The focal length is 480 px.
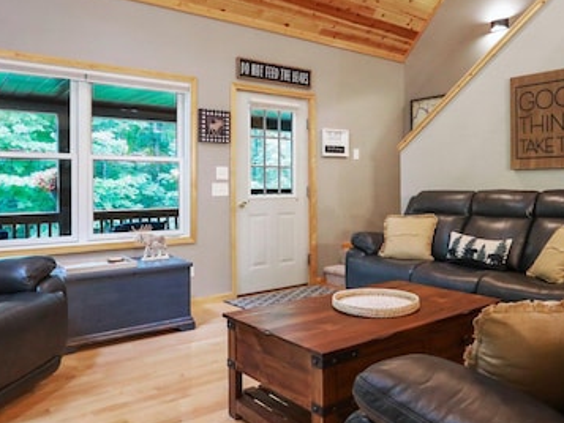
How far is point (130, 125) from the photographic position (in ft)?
14.3

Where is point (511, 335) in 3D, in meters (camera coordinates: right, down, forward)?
(0.55, 0.29, 1.11)

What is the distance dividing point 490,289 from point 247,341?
5.46 feet

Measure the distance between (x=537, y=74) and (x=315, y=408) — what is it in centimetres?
321

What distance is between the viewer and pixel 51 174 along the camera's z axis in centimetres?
406

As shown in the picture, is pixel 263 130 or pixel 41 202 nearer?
pixel 41 202

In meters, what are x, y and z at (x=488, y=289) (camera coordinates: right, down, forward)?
(1.35, 0.51, 3.03)

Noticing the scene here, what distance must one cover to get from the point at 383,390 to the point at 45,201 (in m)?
3.62

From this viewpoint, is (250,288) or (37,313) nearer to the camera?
(37,313)

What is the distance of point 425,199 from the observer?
4.31m

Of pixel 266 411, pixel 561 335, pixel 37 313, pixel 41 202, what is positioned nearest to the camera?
pixel 561 335

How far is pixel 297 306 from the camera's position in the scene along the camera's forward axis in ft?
8.20

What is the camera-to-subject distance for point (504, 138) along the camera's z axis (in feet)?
12.9

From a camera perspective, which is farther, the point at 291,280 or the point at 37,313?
the point at 291,280

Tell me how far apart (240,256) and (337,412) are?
299 centimetres

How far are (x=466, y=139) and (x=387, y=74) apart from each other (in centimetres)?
189

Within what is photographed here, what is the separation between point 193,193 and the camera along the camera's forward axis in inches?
176

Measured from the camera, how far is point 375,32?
5410 mm

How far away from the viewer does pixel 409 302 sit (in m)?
2.39

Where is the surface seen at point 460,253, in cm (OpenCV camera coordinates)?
(137, 32, 356)

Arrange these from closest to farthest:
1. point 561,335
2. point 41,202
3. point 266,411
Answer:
point 561,335 → point 266,411 → point 41,202

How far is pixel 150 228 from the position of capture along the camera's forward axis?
14.6 ft

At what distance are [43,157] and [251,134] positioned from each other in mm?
1841
